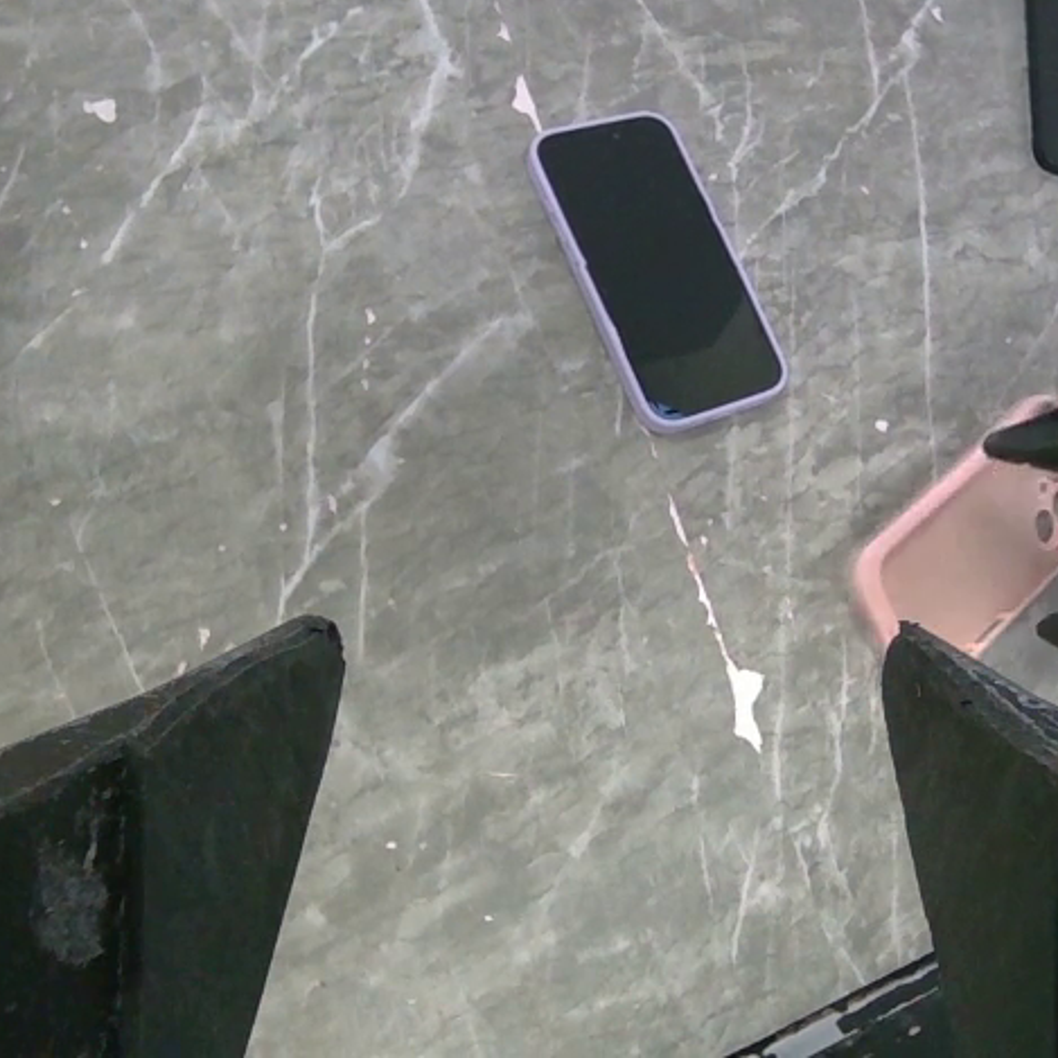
[request] Work out how far the lavender case located at (659,425) is from the camera's viewpoint.
[A] 78.1 cm [B] 42.1 cm
[reply] B
[request] Actual length of the lilac phone located at (659,274), please.
[A] 15.2 cm [B] 24.2 cm [C] 38.6 cm [D] 61.6 cm
[reply] A
